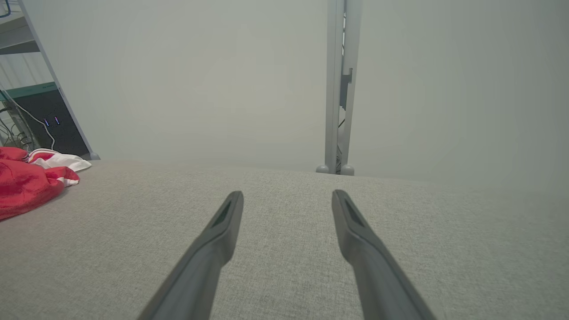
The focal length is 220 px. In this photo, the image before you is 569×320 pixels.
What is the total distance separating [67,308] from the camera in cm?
16.6

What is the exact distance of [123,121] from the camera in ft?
2.437

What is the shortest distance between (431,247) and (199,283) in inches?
8.83

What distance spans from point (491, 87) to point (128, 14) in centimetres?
87.5

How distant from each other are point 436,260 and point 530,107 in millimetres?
491

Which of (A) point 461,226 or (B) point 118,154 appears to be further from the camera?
(B) point 118,154

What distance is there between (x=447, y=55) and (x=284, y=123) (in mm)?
385

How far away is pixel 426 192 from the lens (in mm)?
297

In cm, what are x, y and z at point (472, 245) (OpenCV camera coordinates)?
(18.3, 8.4, 20.7)

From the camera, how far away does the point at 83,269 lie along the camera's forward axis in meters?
0.198

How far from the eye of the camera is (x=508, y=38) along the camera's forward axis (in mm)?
396

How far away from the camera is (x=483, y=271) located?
18.0 centimetres

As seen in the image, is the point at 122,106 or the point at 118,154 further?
the point at 118,154

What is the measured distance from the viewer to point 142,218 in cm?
26.3

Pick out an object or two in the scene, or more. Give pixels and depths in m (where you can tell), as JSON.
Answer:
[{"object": "grey post", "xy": [335, 89], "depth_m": 0.530}, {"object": "garment", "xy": [22, 186]}]

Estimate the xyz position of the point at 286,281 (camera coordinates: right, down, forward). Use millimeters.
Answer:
(2, 102, 182)

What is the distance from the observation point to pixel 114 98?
0.705 meters

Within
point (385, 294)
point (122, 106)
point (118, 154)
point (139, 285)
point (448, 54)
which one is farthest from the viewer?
point (118, 154)
